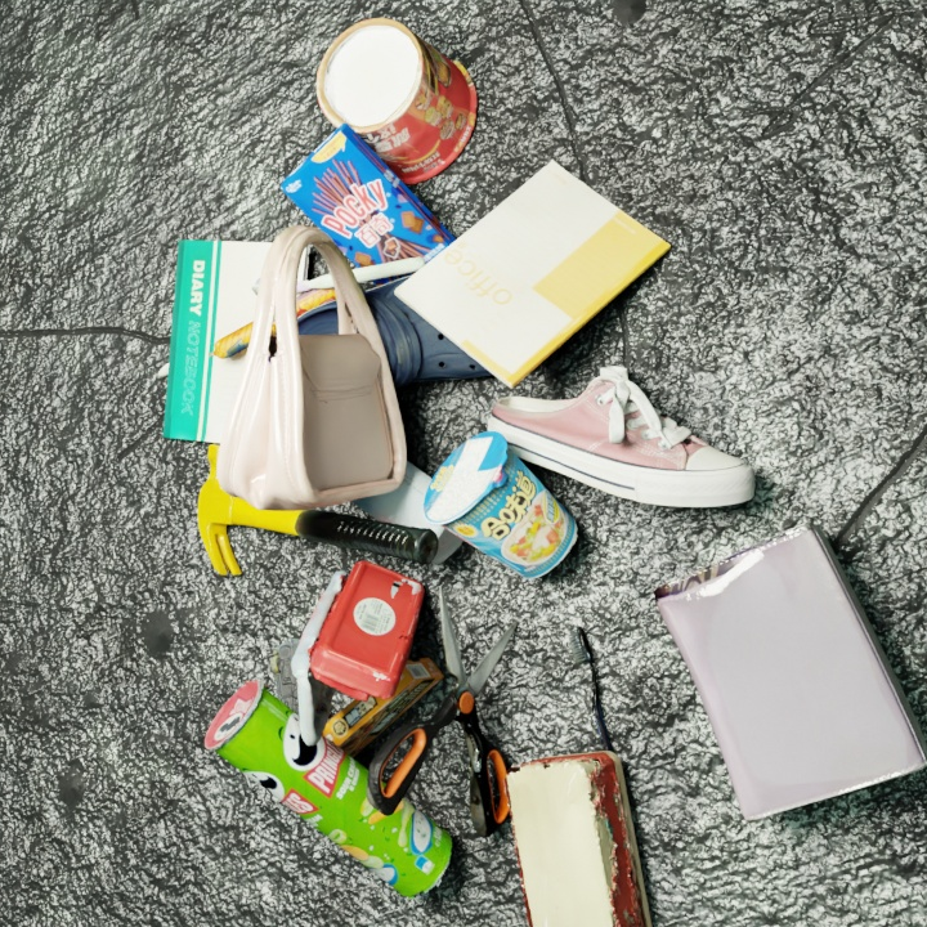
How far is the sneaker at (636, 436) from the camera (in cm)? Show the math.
Edges: (499, 399), (752, 498)
Physical size parallel to the image plane ≈ 23.1 cm
Size in the image = √((752 - 499)² + (498 - 399)²) = 272 px
Focal length ≈ 1180 px
Depth = focal length × physical size / size in the image = 1180 × 23.1 / 272 = 100.2 cm
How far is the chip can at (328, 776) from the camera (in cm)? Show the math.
Edges: (221, 706), (440, 881)
Physical size parallel to the image plane ≈ 24.4 cm
Size in the image = √((440 - 221)² + (881 - 706)²) = 280 px
Depth = focal length × physical size / size in the image = 1180 × 24.4 / 280 = 102.8 cm
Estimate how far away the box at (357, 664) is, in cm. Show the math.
Edges: (388, 569), (313, 746)
Physical size parallel to the image plane ≈ 17.0 cm
Size in the image = √((388 - 313)² + (746 - 569)²) = 192 px
Depth = focal length × physical size / size in the image = 1180 × 17.0 / 192 = 104.5 cm
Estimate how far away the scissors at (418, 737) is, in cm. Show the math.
Edges: (451, 617), (375, 807)
Physical size parallel to the image plane ≈ 17.5 cm
Size in the image = √((451 - 375)² + (807 - 617)²) = 205 px
Depth = focal length × physical size / size in the image = 1180 × 17.5 / 205 = 100.7 cm
